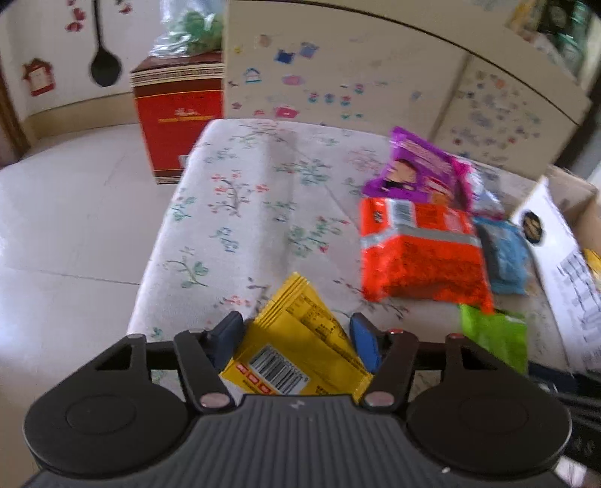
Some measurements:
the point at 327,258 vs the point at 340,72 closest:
point at 327,258
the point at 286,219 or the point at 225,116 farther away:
point at 225,116
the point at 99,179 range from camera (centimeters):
60
